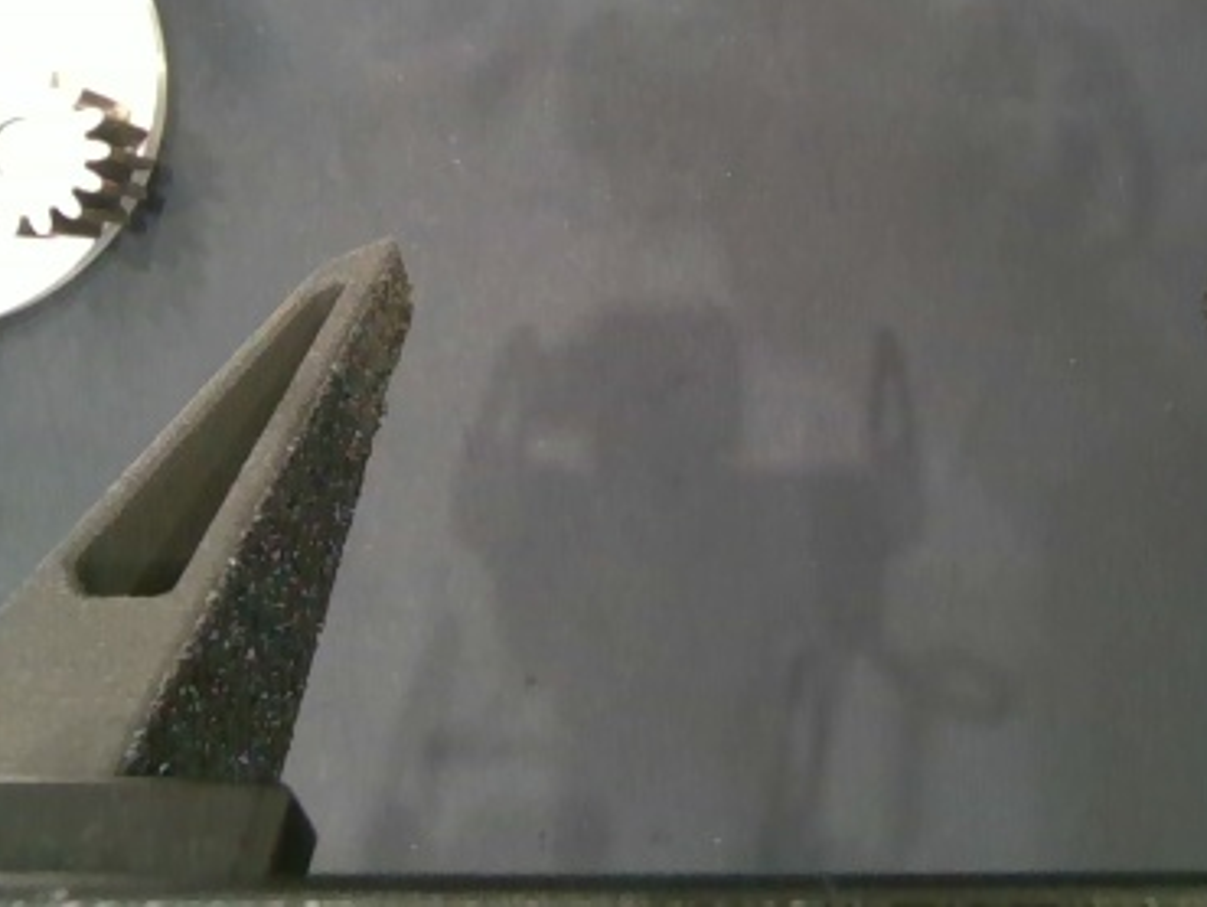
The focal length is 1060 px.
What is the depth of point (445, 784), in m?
0.294
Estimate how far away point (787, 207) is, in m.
0.299
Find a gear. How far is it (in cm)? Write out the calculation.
Position in the image: (37, 141)
Edge pixels: (26, 234), (50, 83)
Span in the image = √((50 − 26)² + (234 − 83)²) = 153 px
True span ≈ 3.7 cm
Distance from the camera = focal length × true span ÷ span in the image = 1060 × 3.7 ÷ 153 = 25.6 cm
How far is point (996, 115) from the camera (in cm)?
30.2
